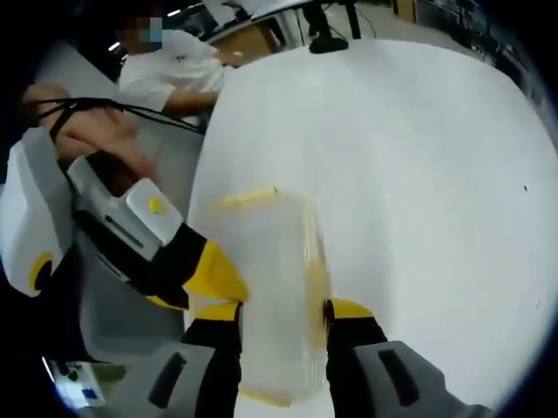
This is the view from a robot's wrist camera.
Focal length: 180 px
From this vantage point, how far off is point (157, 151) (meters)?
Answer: about 0.26 meters
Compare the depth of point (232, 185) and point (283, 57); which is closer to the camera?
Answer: point (232, 185)
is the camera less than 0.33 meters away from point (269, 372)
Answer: yes
